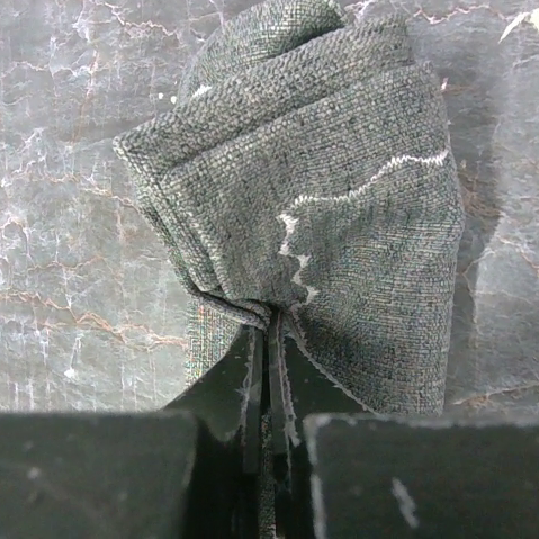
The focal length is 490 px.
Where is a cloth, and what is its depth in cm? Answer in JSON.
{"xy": [294, 173], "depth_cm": 10.8}
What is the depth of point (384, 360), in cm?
12.5
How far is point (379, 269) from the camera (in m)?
0.12
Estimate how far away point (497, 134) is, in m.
0.13
